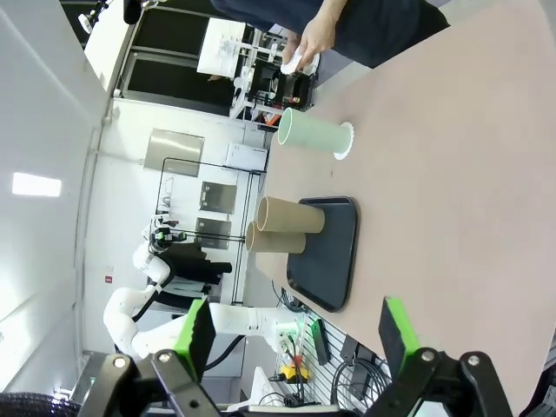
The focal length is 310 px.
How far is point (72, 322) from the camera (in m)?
3.790
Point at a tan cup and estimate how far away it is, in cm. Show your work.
Location: (282, 216)
Edge pixels: (258, 213), (323, 222)
Size in the image = sqrt((323 - 258)**2 + (222 - 213)**2) = 66 px
Physical size ~ 16.9 cm
Depth = focal length * physical size / size in the image = 310 * 16.9 / 66 = 79.4 cm
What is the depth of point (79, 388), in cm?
355.3
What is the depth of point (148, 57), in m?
4.182
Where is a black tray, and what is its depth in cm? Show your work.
Location: (319, 273)
Edge pixels: (315, 301), (330, 197)
Size in the image = sqrt((330 - 315)**2 + (301 - 197)**2) = 105 px
Physical size ~ 26.5 cm
Depth = focal length * physical size / size in the image = 310 * 26.5 / 105 = 78.2 cm
